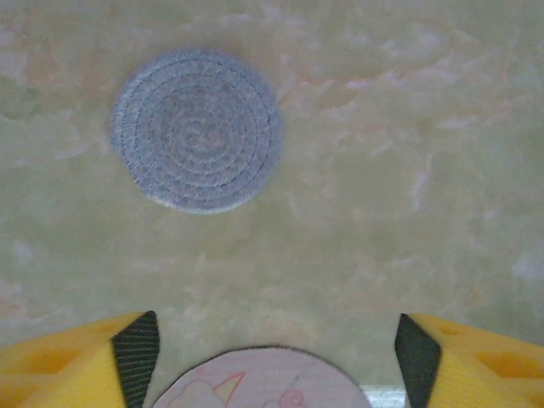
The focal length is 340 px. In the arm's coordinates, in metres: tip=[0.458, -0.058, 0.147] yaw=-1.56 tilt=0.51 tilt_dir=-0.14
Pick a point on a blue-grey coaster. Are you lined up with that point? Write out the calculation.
Blue-grey coaster: at (197, 127)
Going straight down, the gripper lands at: (261, 246)
Offset right in the image ~ -0.042 m
Offset up in the image ~ 0.077 m
Image right, in the arm's axes = (cos(yaw), sin(yaw)) = (cos(-1.56), sin(-1.56)) = (0.011, -1.000)
Image up, in the arm's axes = (-sin(yaw), cos(yaw)) = (1.000, 0.011)
Move = offset right * image right + offset up * image up = -0.042 * (0.011, -1.000) + 0.077 * (1.000, 0.011) = (0.077, 0.043) m
Goal = tip + move = (0.458, -0.058) + (0.077, 0.043) = (0.535, -0.015) m
Distance to move = sqrt(0.077**2 + 0.043**2) = 0.088 m
Lined up (within 0.02 m)? 0.088 >= 0.02, so no
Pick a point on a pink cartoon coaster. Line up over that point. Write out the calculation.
Pink cartoon coaster: at (273, 377)
Going straight down, the gripper lands at: (261, 246)
Offset right in the image ~ 0.009 m
Offset up in the image ~ -0.091 m
Image right, in the arm's axes = (cos(yaw), sin(yaw)) = (cos(-1.56), sin(-1.56)) = (0.011, -1.000)
Image up, in the arm's axes = (-sin(yaw), cos(yaw)) = (1.000, 0.011)
Move = offset right * image right + offset up * image up = 0.009 * (0.011, -1.000) + (-0.091) * (1.000, 0.011) = (-0.091, -0.010) m
Goal = tip + move = (0.458, -0.058) + (-0.091, -0.010) = (0.367, -0.068) m
Distance to move = sqrt((-0.091)**2 + (-0.010)**2) = 0.092 m
Lined up already (within 0.02 m)? 0.092 >= 0.02, so no
